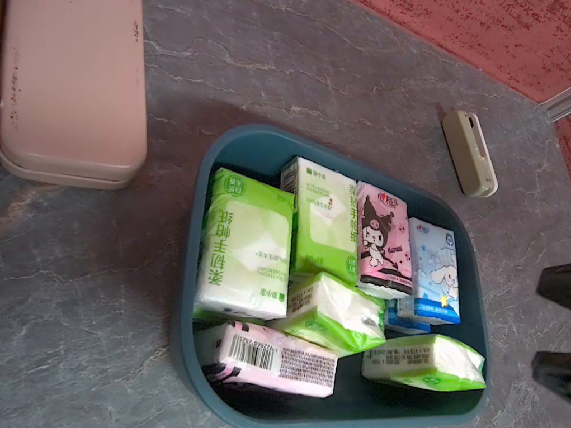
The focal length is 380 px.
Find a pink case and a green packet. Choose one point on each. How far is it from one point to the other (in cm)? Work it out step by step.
Pink case: at (71, 119), depth: about 20.4 cm
Green packet: at (336, 317), depth: about 21.0 cm
Offset across the image: about 17.5 cm
Depth offset = 21.0 - 20.4 = 0.6 cm
Total distance = sqrt(offset across the image^2 + depth offset^2) = sqrt(17.5^2 + 0.6^2) = 17.5 cm
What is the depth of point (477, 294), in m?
0.311
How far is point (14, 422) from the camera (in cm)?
17.9
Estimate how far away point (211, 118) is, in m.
0.289
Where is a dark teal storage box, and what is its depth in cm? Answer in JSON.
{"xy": [254, 150], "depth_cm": 24.0}
